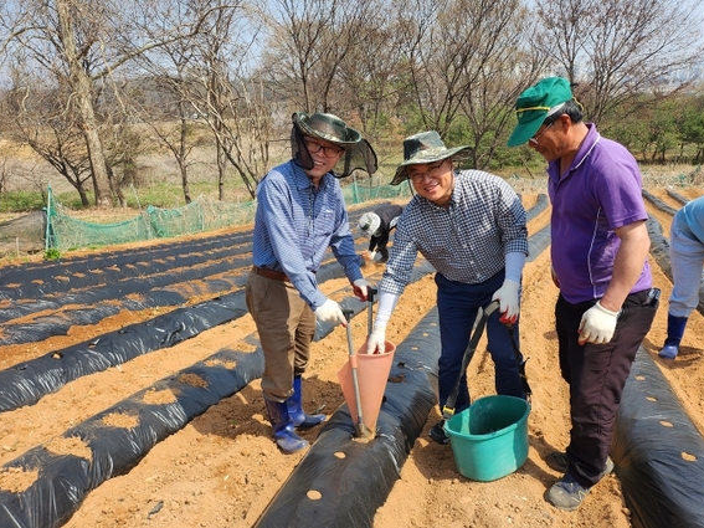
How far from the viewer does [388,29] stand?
2206 centimetres

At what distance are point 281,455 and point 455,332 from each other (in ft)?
3.96

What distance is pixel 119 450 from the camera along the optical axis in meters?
2.83

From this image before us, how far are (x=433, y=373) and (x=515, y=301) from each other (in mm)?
1341

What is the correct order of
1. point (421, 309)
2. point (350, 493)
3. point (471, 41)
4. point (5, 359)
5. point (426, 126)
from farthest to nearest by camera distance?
1. point (426, 126)
2. point (471, 41)
3. point (421, 309)
4. point (5, 359)
5. point (350, 493)

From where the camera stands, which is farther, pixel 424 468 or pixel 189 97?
pixel 189 97

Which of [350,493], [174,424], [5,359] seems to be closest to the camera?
[350,493]

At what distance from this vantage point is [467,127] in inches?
1295

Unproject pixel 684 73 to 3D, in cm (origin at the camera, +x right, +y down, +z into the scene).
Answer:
(1519, -867, 2387)

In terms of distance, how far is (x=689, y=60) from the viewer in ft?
72.7

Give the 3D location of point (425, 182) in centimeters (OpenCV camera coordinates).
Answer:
(34, -38, 242)

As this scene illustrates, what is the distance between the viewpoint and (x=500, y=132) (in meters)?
23.9

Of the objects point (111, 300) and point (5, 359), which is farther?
point (111, 300)

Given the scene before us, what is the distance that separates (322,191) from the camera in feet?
9.14

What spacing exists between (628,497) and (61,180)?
3060cm

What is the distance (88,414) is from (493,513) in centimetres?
266

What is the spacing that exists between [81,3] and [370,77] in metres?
15.2

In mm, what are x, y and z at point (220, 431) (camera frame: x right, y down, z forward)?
(-834, 1063, 3298)

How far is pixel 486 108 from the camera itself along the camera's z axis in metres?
23.2

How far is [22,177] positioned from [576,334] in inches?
1170

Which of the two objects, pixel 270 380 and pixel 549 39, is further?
pixel 549 39

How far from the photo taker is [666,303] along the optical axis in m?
5.91

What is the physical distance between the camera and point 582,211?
2.09m
